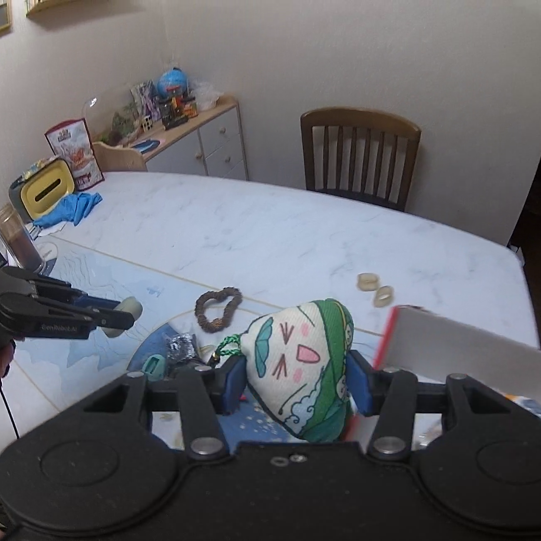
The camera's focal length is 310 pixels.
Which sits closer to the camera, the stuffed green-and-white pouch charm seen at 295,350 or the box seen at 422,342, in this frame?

The stuffed green-and-white pouch charm is closest.

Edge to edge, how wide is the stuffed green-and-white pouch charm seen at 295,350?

roughly 5.3 centimeters

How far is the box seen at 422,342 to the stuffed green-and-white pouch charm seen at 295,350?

It's about 23.2 centimeters.

